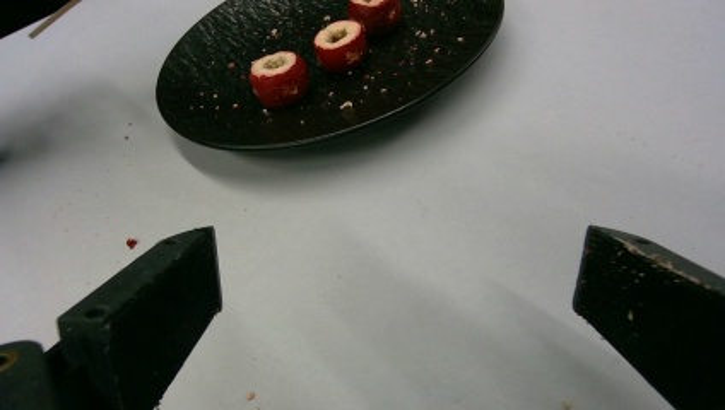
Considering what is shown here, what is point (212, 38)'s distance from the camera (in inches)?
10.17

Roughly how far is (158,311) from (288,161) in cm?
13.1

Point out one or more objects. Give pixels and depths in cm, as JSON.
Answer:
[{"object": "plate", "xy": [214, 103], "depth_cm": 21.2}]

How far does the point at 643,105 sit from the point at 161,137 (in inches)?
10.13

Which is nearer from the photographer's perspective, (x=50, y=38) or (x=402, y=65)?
(x=402, y=65)

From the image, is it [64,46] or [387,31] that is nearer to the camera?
[387,31]

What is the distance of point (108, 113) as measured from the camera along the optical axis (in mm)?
267

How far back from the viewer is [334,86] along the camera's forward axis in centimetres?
20.4

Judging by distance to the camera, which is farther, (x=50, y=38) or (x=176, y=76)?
(x=50, y=38)

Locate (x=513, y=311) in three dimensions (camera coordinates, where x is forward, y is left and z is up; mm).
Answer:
(121, -50, -35)

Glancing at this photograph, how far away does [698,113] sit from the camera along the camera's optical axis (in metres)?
0.151

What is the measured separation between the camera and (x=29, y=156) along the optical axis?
0.841 ft

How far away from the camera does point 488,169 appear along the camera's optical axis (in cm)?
15.8

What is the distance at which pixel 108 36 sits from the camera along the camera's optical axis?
362 mm

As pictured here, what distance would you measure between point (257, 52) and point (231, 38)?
2.8 centimetres

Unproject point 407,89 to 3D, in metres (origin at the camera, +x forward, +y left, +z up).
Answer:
(0.171, -0.021, 0.053)

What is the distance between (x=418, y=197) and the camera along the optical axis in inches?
6.23

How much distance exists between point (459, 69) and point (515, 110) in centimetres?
3.5
